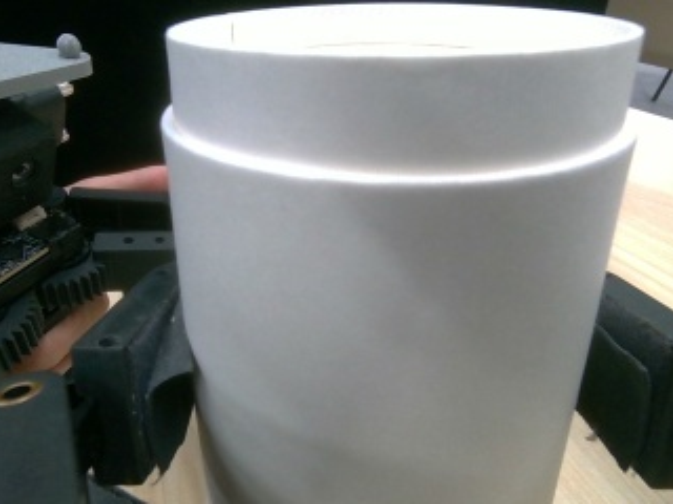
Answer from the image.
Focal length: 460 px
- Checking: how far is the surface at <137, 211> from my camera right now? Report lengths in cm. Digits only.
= 16.4
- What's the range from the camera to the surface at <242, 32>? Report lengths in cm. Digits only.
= 6.9
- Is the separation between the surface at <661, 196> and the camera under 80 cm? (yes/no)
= yes
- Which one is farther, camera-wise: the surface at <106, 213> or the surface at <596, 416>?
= surface at <106, 213>
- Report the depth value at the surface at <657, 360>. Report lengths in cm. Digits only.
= 6.8
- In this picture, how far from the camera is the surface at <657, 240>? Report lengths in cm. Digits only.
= 31.8
